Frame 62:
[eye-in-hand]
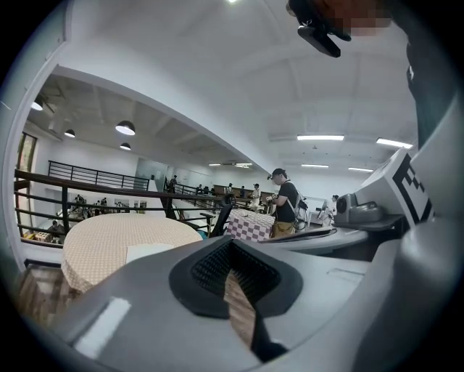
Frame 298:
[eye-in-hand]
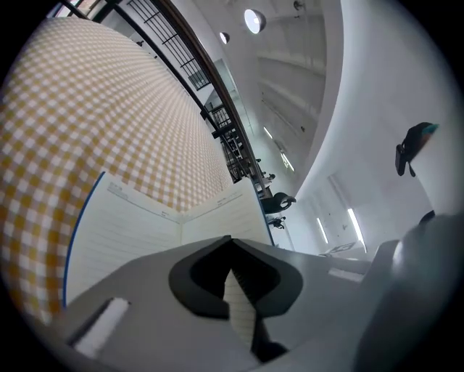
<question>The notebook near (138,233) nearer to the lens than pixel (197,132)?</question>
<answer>yep</answer>
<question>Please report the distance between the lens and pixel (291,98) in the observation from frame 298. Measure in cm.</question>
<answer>344 cm</answer>
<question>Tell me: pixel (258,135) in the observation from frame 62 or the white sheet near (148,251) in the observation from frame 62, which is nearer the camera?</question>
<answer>the white sheet near (148,251) in the observation from frame 62</answer>
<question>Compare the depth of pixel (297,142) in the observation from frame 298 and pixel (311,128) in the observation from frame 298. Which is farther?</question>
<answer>pixel (297,142) in the observation from frame 298</answer>
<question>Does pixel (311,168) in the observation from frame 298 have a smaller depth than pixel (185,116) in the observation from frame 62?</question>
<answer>nope</answer>
